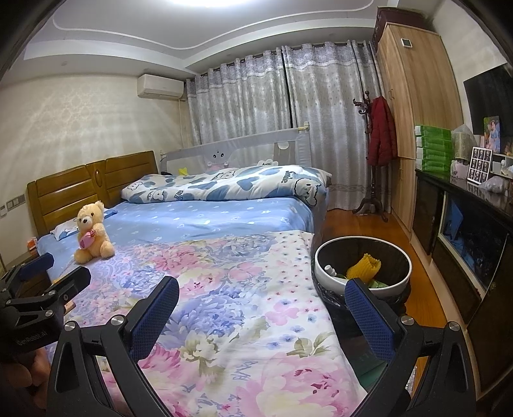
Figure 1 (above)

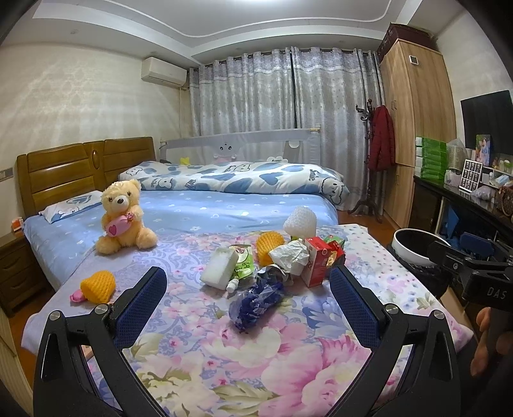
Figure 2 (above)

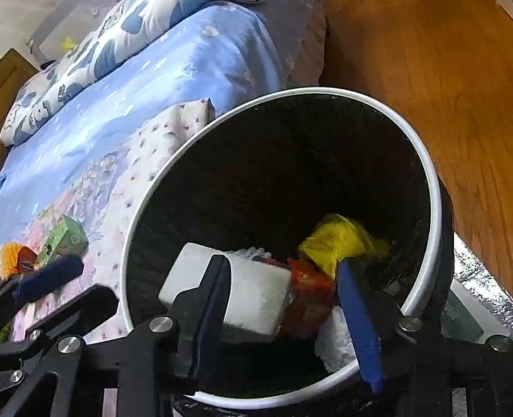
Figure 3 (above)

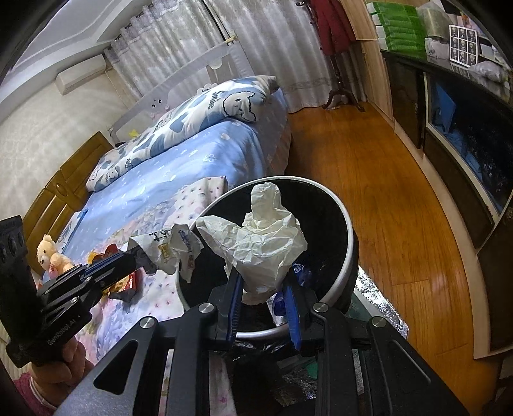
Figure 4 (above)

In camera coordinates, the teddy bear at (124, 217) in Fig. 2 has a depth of 47 cm.
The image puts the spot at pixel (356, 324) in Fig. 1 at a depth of 24 cm.
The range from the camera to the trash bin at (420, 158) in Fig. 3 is 14 cm.
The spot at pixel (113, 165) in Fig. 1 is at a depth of 184 cm.
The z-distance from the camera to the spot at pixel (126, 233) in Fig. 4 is 43 cm.
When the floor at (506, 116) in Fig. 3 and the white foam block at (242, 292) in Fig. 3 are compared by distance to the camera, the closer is the white foam block.
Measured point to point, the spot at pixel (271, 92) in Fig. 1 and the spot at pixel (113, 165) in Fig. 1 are 213 cm apart.
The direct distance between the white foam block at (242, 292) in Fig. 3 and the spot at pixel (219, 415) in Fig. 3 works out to 8 cm.
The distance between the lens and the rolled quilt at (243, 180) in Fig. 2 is 132 cm.
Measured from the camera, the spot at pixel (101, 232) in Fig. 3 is 32 cm away.
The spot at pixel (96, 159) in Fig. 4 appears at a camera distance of 167 cm.
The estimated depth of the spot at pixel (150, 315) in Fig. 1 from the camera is 7 cm.
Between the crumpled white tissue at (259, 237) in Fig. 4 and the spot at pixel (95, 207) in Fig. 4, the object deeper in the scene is the spot at pixel (95, 207) in Fig. 4.
